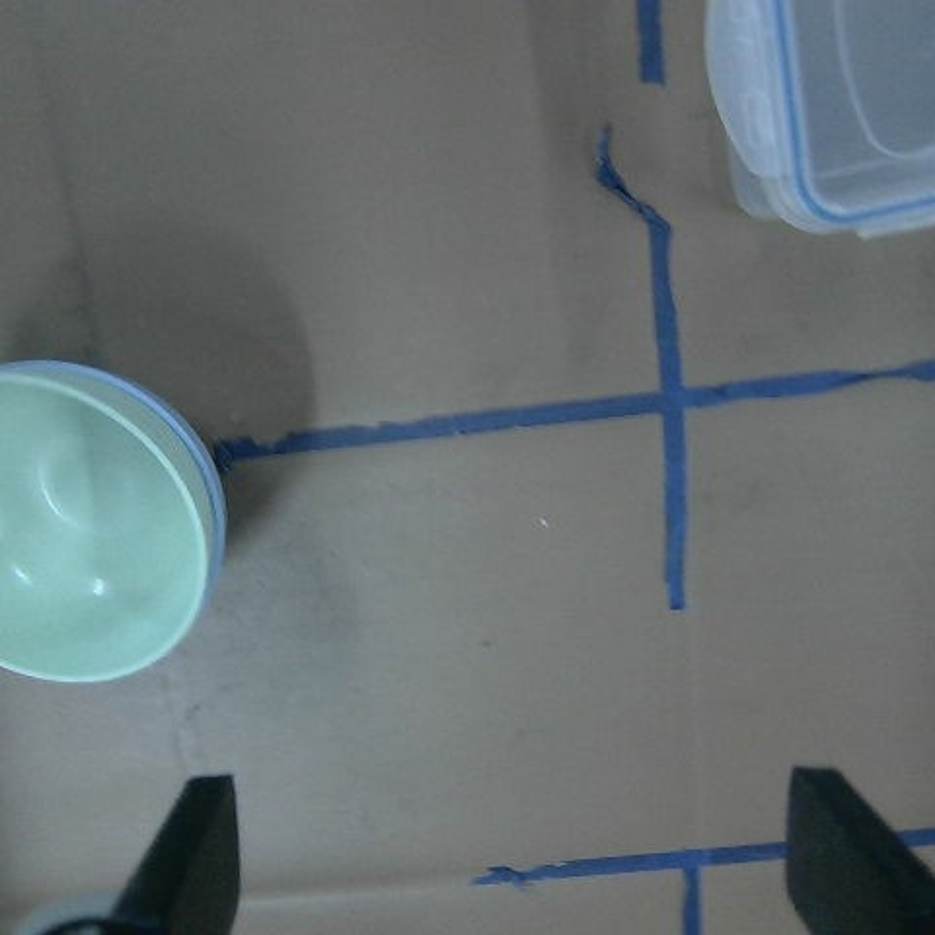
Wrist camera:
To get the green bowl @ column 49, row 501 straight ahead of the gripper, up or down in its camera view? Shift up.
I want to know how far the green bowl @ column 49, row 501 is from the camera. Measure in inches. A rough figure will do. Close to 16 inches.
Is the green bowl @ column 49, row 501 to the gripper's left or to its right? Left!
